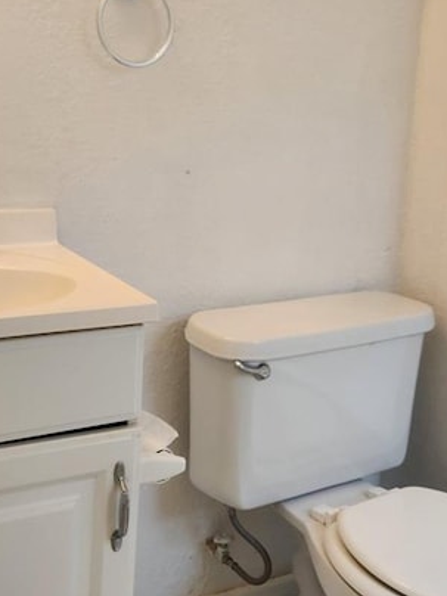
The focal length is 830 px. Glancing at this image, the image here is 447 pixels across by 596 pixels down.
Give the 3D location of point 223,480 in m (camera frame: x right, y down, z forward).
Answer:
(0.00, 0.33, 1.55)

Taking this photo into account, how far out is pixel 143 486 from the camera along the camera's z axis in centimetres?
163

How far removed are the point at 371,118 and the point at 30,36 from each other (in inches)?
29.5

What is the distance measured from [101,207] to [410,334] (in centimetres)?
66

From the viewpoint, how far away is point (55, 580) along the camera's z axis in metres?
1.17

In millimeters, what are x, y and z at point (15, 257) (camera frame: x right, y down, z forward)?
(-337, -66, 1321)

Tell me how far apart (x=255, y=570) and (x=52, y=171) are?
3.30 ft

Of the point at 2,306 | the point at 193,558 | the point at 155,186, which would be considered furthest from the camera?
the point at 193,558

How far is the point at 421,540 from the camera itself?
1.41 meters

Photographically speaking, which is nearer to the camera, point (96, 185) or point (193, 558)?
point (96, 185)

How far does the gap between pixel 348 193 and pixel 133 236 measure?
1.64 ft

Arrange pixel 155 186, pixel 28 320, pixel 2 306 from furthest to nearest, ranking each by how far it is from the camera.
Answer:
pixel 155 186 > pixel 2 306 > pixel 28 320

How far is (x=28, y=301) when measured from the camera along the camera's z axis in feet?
4.14

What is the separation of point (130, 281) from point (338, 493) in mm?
585

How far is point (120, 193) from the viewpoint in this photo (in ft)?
4.84

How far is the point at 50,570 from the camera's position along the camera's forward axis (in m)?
1.17

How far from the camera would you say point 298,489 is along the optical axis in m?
1.61

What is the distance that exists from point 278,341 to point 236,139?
1.30ft

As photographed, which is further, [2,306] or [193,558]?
[193,558]

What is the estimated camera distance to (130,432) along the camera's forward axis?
3.87 feet

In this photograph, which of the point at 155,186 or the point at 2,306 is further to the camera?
the point at 155,186

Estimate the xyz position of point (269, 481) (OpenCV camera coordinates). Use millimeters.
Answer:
(82, 332, 1563)

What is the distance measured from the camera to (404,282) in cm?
186
